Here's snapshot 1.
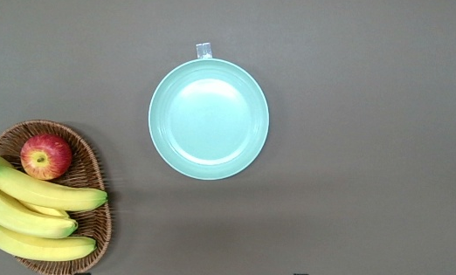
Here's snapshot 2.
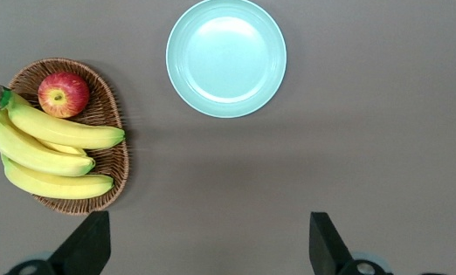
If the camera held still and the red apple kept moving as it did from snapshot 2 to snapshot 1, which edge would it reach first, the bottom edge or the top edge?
the bottom edge
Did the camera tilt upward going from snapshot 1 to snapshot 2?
no
